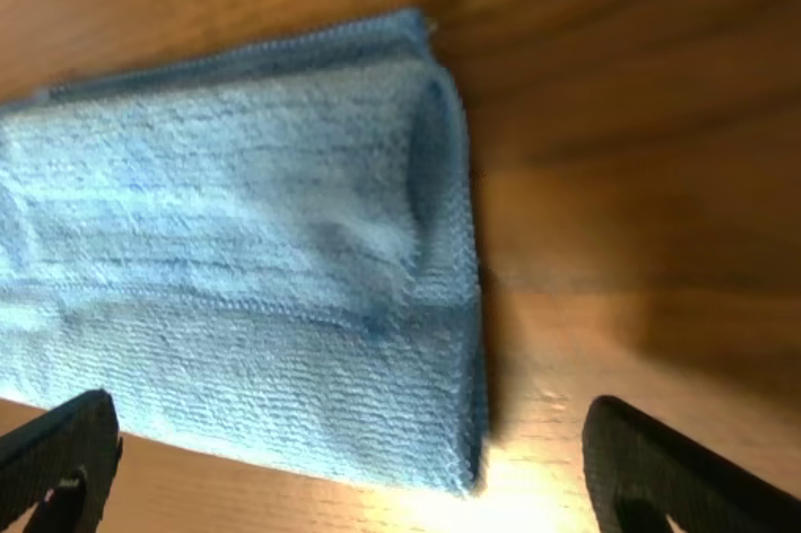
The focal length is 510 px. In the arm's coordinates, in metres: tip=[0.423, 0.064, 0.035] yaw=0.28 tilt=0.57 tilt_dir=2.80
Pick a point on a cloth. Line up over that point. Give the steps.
Cloth: at (169, 235)
Where the gripper would land: (394, 389)
Offset right in the picture ≈ -0.071 m
Offset up in the picture ≈ 0.032 m
Picture right, in the arm's axes = (cos(yaw), sin(yaw)) = (cos(0.28), sin(0.28)) = (0.961, 0.276)
Picture up, in the arm's axes = (-sin(yaw), cos(yaw)) = (-0.276, 0.961)
Move = offset right · picture right + offset up · picture up = -0.071 · (0.961, 0.276) + 0.032 · (-0.276, 0.961) = (-0.077, 0.011) m
Target = tip + move = (0.423, 0.064) + (-0.077, 0.011) = (0.346, 0.075) m
Distance to move = √((-0.077)² + 0.011²) = 0.078 m
Lined up already (within 0.02 m)? 0.078 ≥ 0.02, so no
